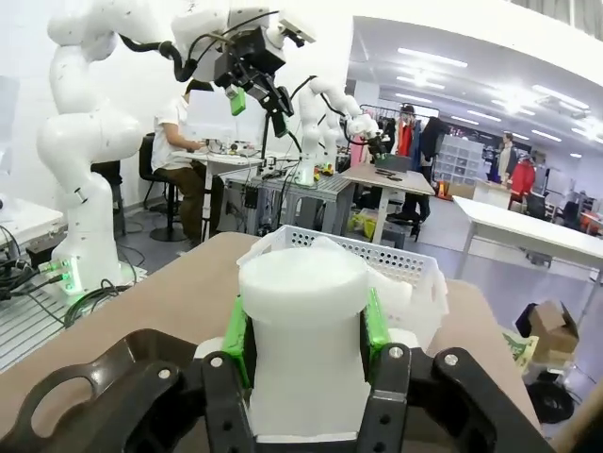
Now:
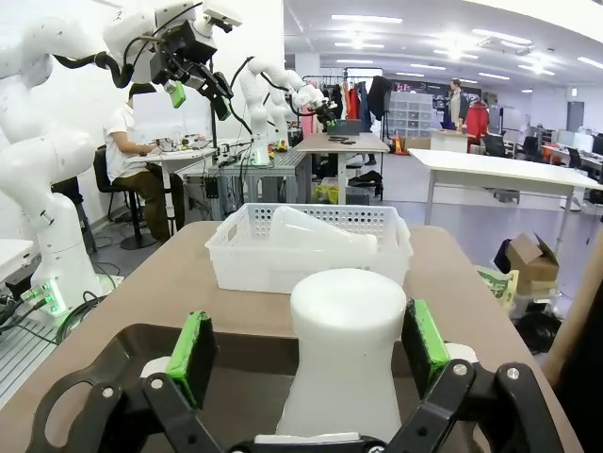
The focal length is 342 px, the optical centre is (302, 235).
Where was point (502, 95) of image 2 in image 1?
[551, 156]
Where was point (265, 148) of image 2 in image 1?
[311, 169]
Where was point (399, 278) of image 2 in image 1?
[429, 335]
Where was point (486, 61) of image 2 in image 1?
[541, 119]
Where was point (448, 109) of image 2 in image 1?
[496, 161]
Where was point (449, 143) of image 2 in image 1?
[492, 196]
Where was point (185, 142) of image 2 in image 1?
[234, 147]
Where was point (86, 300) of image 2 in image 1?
[103, 286]
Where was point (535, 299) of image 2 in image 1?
[549, 368]
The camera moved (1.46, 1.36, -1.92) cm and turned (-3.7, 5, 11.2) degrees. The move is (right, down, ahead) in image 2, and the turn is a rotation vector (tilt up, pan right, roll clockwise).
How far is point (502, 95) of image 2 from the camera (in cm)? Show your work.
Match in image 1: (551, 156)
Lens distortion: too large to triangulate
Estimated depth ≈ 517.7 cm
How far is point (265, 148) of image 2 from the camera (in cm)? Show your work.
Match in image 1: (311, 169)
Lens distortion: small
Without the rotation = (311, 169) rotated by (3.7, -5, -11.2) degrees = (266, 148)
Disparity in x = 266 - 265 = 1 px, too small to triangulate
Estimated depth ≈ 231.8 cm
